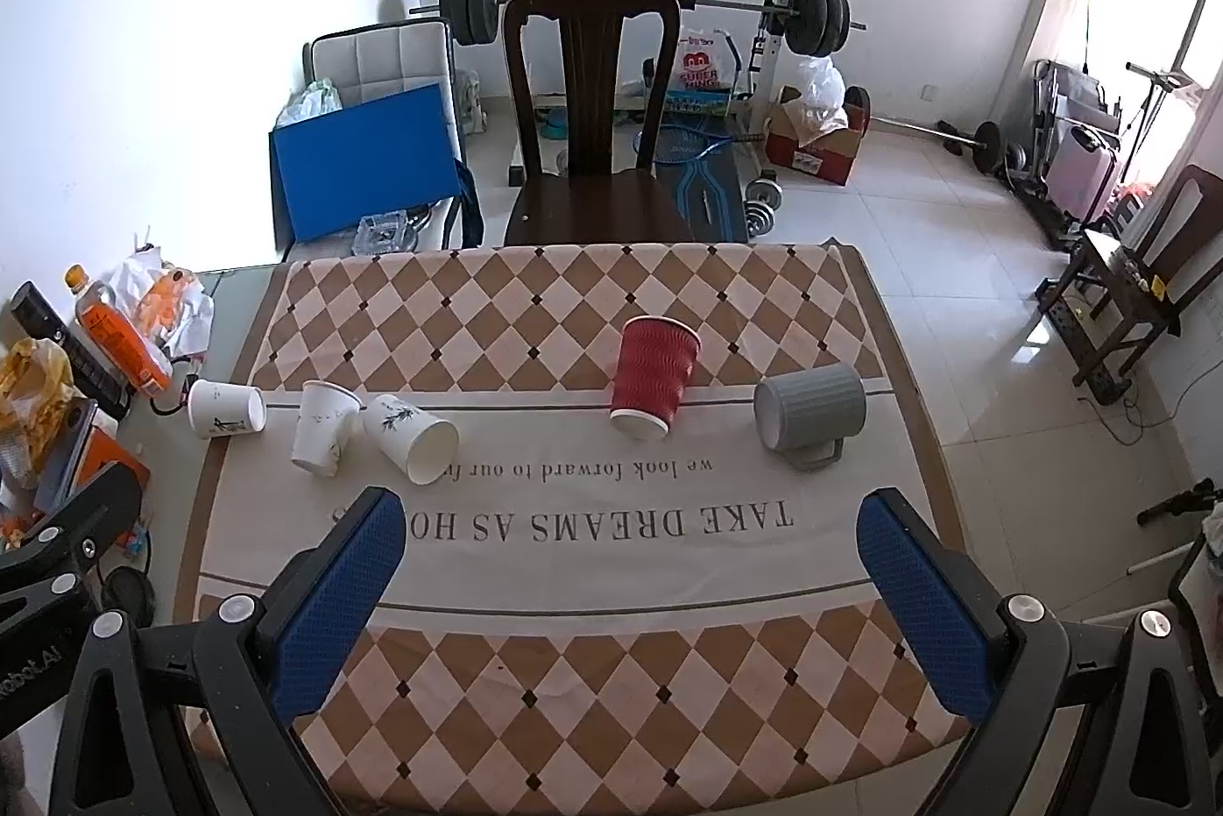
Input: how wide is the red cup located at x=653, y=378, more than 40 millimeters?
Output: Yes.
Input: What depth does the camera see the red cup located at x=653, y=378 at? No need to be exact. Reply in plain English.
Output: The depth is 544 millimeters.
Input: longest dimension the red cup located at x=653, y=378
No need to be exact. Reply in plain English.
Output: Probably 127 millimeters.
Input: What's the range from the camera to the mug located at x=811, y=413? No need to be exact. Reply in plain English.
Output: Approximately 521 millimeters.
